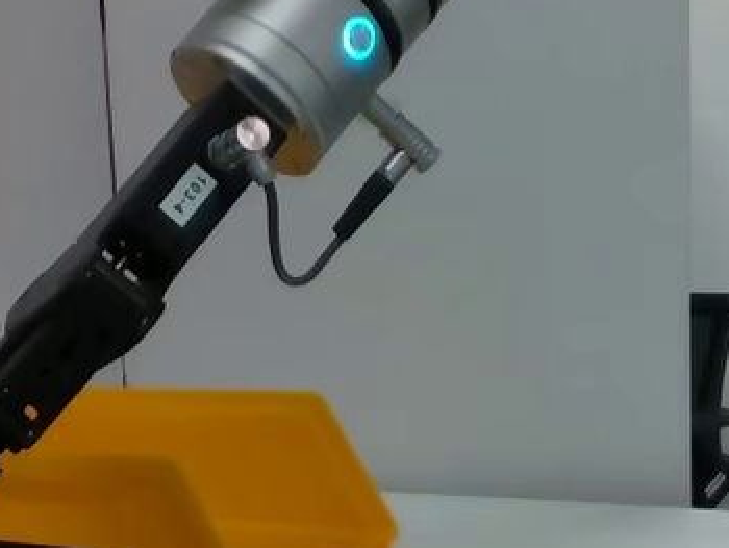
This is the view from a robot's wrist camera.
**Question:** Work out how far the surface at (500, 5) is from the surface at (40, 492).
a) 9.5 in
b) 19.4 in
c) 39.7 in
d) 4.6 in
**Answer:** b

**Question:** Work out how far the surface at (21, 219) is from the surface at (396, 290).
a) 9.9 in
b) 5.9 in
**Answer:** a

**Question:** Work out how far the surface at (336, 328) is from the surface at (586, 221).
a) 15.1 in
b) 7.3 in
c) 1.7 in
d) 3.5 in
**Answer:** b

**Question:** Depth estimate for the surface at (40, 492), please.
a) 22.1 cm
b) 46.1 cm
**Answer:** b

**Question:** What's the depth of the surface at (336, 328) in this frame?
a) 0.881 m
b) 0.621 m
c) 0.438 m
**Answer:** a

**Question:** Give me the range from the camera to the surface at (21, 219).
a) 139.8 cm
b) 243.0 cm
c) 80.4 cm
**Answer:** c

